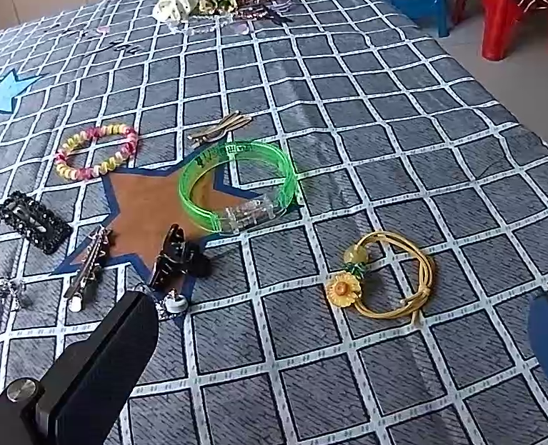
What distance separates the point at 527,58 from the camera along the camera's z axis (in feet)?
4.631

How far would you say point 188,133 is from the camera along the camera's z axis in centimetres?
34.2

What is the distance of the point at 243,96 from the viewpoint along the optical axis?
0.372 metres

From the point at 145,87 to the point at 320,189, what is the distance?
8.79 inches

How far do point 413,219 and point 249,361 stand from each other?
0.420 feet

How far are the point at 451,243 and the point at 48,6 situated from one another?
63.61 inches

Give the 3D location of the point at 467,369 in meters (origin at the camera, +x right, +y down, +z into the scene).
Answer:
(0.091, 0.075, 0.192)

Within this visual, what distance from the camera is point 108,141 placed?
35.0 centimetres

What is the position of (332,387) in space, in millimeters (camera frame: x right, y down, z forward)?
(25, 79, 198)

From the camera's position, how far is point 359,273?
0.225 m

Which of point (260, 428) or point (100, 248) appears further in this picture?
point (100, 248)

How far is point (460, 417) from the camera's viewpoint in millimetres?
175

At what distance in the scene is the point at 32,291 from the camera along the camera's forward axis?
0.829 feet

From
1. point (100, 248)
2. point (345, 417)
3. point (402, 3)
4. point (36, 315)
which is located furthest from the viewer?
point (402, 3)

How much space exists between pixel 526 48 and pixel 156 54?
1611mm

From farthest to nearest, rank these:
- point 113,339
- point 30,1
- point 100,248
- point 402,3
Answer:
point 402,3, point 30,1, point 100,248, point 113,339

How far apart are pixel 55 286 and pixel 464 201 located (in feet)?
0.876

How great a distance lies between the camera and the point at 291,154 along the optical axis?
31.1 cm

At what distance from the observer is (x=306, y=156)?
1.009ft

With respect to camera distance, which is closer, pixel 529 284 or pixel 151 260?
pixel 529 284

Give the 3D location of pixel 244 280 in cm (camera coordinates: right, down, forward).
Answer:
(-1.7, 3.2, 24.5)

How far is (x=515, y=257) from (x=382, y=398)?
11.7cm

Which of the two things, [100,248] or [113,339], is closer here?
[113,339]
